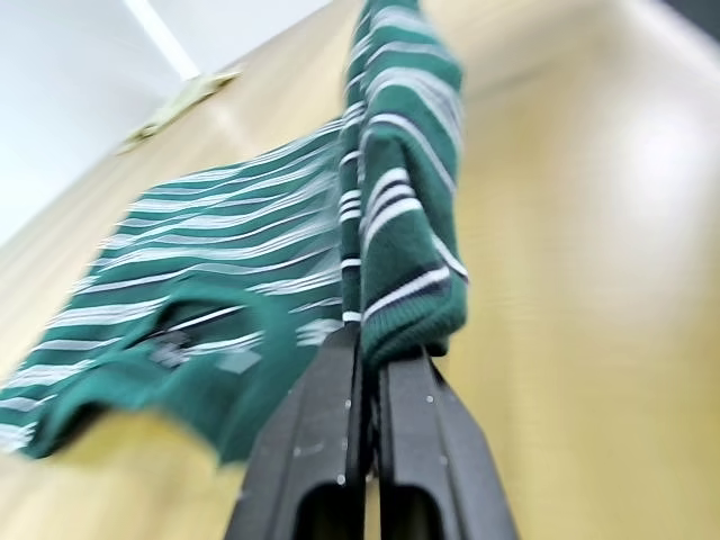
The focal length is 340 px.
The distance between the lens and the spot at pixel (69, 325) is twenty-one centimetres.
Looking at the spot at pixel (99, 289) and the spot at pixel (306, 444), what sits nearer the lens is the spot at pixel (306, 444).
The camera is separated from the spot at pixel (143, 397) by fifteen centimetres.
